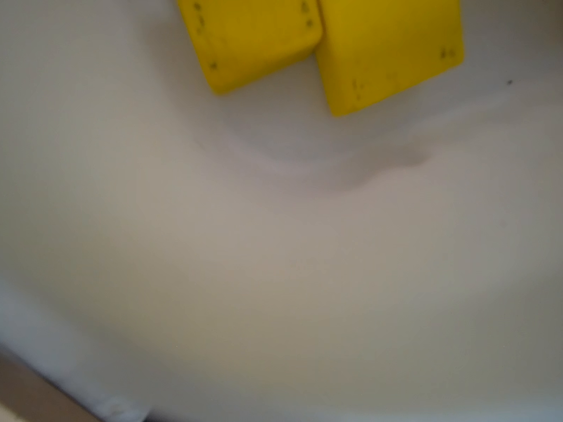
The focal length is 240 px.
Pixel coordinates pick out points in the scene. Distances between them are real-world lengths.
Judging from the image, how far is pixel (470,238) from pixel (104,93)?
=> distance from pixel (470,238) to pixel (104,93) is roughly 12.4 cm
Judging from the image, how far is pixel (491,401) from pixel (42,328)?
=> distance from pixel (491,401) to pixel (42,328) is roughly 19.3 cm
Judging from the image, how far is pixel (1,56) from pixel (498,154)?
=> distance from pixel (1,56) to pixel (498,154) is roughly 14.4 cm
